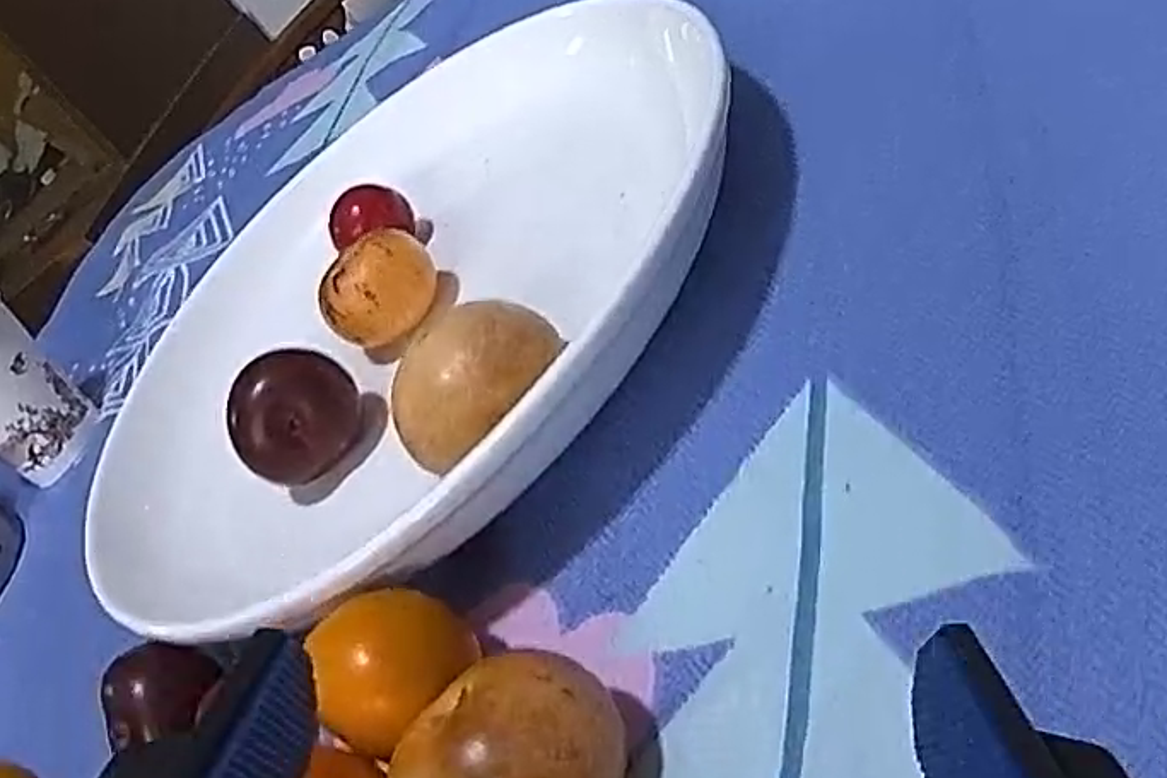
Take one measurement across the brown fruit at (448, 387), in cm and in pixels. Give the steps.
True size: about 4.2 cm
Endpoints: (400, 438), (523, 308)
Size in the image = sqrt((523 - 400)^2 + (438 - 308)^2) = 179 px
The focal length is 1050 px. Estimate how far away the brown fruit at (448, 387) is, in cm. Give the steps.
Depth = focal length * true size / size in the image = 1050 * 4.2 / 179 = 24.6 cm
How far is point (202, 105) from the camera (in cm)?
134.1
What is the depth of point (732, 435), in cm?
23.1
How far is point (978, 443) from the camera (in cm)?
19.3
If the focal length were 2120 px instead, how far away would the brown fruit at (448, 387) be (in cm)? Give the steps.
Depth = focal length * true size / size in the image = 2120 * 4.2 / 179 = 49.7 cm
